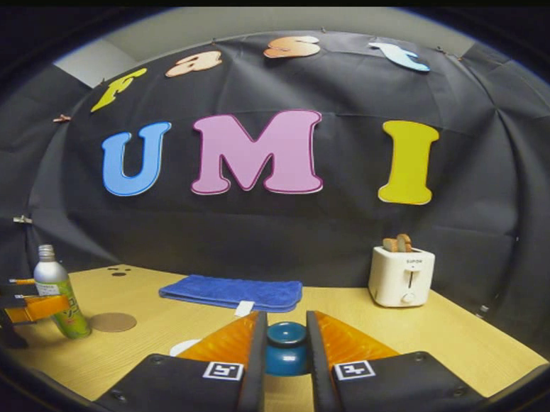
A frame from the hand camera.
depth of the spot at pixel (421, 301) Somewhere near 334 mm.
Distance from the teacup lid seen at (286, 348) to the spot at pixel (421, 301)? Around 411 mm, point to point.
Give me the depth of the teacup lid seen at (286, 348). Looks like 97 mm.
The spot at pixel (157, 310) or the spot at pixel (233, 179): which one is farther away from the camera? Looks like the spot at pixel (233, 179).
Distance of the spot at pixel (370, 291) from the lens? It's roughly 492 mm from the lens.
